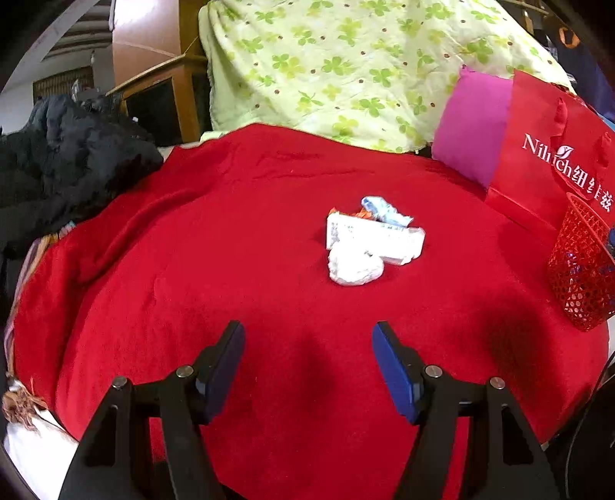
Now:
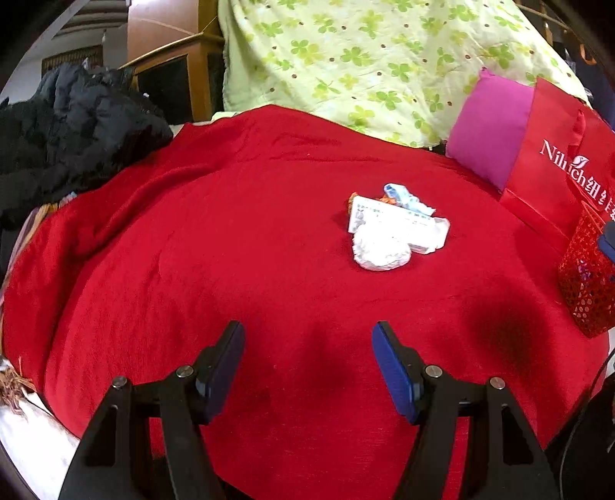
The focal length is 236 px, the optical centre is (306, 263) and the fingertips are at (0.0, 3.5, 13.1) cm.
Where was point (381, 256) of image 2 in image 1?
[353, 272]
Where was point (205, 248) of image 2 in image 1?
[196, 271]
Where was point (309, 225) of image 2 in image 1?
[290, 243]
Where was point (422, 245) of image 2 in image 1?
[396, 257]
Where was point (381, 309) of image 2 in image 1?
[359, 321]
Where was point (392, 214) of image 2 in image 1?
[366, 229]
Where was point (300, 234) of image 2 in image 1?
[282, 253]
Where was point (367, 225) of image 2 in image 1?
[340, 242]
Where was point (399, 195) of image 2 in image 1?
[376, 207]
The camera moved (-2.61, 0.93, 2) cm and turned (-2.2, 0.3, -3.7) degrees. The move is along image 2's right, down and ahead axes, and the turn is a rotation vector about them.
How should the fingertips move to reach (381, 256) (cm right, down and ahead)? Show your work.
Same point in image 1: (353, 272)
Lens distortion: small
With the camera's turn undone = (353, 272) rotated by (2.2, -0.3, 3.7) degrees = (351, 266)
Shift in x = 351 - 381 = -30 px
Pixels from centre = 351 - 306 = 45 px
Depth = (focal length * move right - pixels from centre * move ahead) / shift = (236 * (-2.61) - 45 * 2) / (-30) = (-615.96 - 90) / (-30) = -705.96 / (-30) = 23.5 cm
Right of the camera ≈ 7.7 cm
Down from the camera ≈ -0.7 cm
Offset = (right, down, depth) - fingertips = (7.7, -0.7, 23.5) - (0.0, 3.5, 13.1) = (7.7, -4.2, 10.4) cm
Between the fingers? no
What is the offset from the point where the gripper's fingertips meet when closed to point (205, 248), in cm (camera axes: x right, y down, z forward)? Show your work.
Same point in image 1: (196, 271)
Lens distortion: too large to triangulate
Estimated depth ≈ 27.2 cm
Right of the camera ≈ -12.5 cm
Down from the camera ≈ -1.8 cm
Offset = (right, down, depth) - fingertips = (-12.5, -1.8, 27.2) - (0.0, 3.5, 13.1) = (-12.5, -5.3, 14.1) cm
Between the fingers? no
